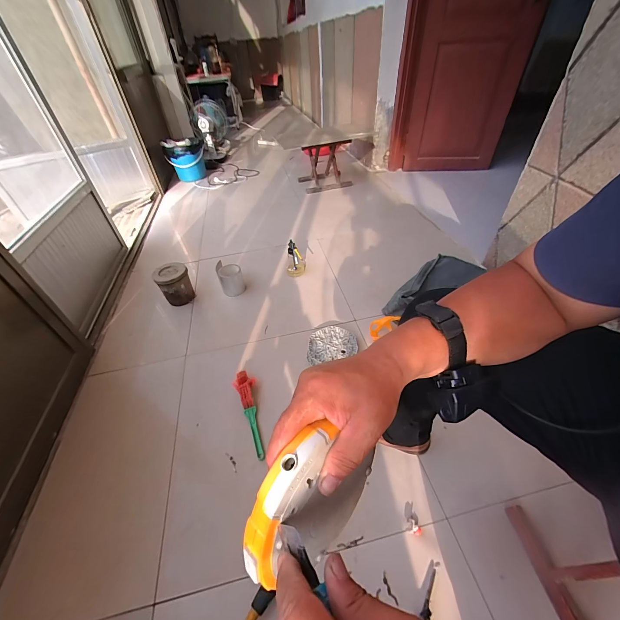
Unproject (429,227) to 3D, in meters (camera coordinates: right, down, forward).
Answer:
(0.588, -0.406, 1.400)

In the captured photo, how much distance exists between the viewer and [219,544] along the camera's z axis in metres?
0.594

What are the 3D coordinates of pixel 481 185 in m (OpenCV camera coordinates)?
(0.894, -0.649, 1.481)

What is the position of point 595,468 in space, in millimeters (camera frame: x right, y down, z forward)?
(341, 190, 339)

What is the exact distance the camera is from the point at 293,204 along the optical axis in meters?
1.816

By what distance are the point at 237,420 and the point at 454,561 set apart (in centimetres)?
56.2

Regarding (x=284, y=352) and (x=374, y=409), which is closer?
(x=374, y=409)

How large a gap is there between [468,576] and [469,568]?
0.040ft

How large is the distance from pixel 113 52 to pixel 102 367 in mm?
2194

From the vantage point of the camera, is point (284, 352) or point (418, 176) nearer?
point (284, 352)

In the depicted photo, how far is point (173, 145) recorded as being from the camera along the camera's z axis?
1946 millimetres

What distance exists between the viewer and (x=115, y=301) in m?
1.222

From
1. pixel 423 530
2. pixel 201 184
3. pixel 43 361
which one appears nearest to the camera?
pixel 423 530

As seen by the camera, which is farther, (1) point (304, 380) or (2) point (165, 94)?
(2) point (165, 94)

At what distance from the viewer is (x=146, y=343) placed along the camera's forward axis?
1095mm

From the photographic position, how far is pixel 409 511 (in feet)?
1.995

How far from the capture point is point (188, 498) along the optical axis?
0.665 meters

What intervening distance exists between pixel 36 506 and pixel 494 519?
3.334ft

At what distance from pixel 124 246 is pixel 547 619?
186.3cm

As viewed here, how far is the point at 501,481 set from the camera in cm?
62.3

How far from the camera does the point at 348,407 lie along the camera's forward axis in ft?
0.765

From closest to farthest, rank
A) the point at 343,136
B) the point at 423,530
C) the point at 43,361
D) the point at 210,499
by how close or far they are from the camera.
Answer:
the point at 423,530, the point at 210,499, the point at 43,361, the point at 343,136

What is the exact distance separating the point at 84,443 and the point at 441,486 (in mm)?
918
